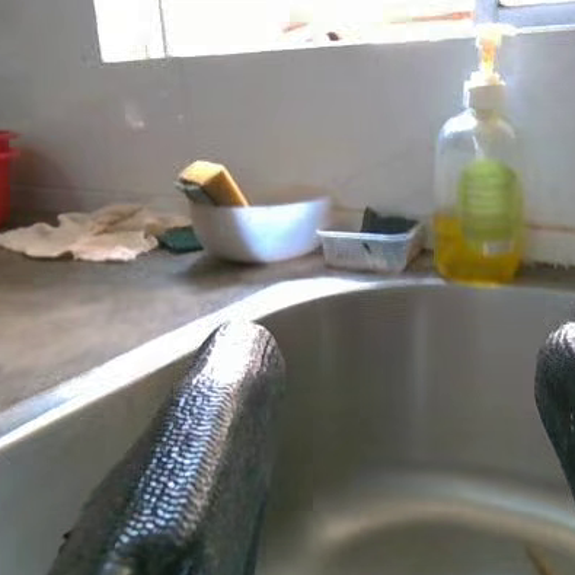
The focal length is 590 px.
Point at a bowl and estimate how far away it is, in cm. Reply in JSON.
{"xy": [267, 232], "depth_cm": 48.6}
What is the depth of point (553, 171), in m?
0.46
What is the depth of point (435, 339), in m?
0.46
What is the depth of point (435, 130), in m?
0.50
